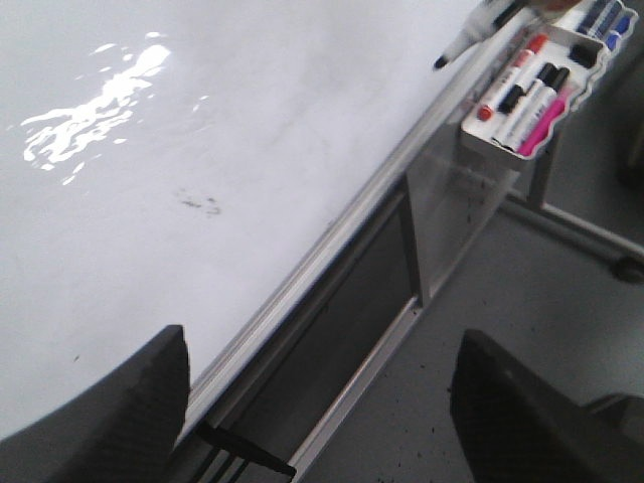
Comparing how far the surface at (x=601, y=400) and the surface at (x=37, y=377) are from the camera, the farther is the surface at (x=601, y=400).
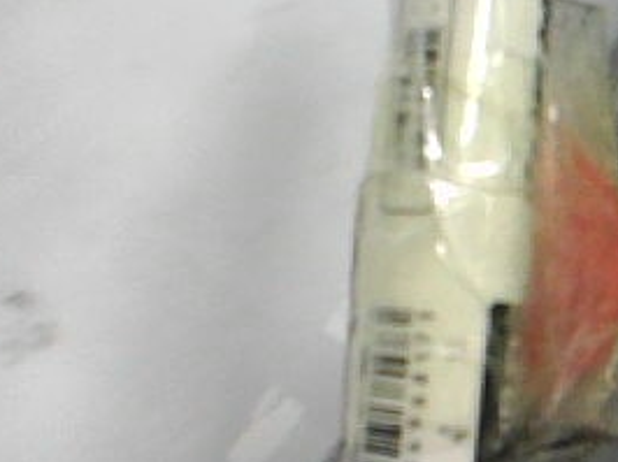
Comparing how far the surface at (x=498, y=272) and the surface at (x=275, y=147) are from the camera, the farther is the surface at (x=275, y=147).
